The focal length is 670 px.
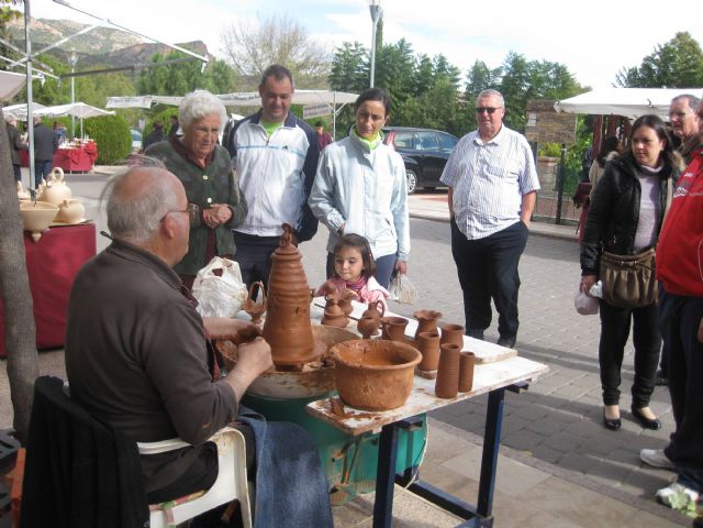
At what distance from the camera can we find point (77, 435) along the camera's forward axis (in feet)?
5.78

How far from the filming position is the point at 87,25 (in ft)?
35.3

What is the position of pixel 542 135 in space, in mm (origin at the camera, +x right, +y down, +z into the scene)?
(3622, -2432, 12648)

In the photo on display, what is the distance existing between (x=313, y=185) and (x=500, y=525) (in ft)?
6.81

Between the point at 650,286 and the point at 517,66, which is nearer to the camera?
the point at 650,286

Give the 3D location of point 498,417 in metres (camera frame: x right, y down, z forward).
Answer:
(0.59, 0.62, 2.69)

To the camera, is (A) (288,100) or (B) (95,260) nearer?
(B) (95,260)

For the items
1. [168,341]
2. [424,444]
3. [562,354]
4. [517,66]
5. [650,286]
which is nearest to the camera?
[168,341]

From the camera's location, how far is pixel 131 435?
1817 millimetres

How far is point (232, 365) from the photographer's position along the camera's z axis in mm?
2377

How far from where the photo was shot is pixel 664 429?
152 inches

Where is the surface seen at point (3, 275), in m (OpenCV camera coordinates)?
(-1.43, 0.05, 2.74)

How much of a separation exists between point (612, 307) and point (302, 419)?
2117 mm

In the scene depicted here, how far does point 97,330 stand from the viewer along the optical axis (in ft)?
5.80

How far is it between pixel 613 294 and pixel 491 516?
4.93 feet

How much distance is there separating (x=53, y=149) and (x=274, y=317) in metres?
15.3

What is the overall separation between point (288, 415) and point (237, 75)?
137ft

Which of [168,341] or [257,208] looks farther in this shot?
[257,208]

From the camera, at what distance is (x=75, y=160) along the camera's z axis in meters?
22.0

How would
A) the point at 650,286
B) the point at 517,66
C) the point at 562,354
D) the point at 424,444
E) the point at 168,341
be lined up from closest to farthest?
the point at 168,341
the point at 424,444
the point at 650,286
the point at 562,354
the point at 517,66

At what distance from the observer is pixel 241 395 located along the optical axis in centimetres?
202

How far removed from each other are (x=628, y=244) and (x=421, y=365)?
1875 mm

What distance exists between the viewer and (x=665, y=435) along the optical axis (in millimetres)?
3791
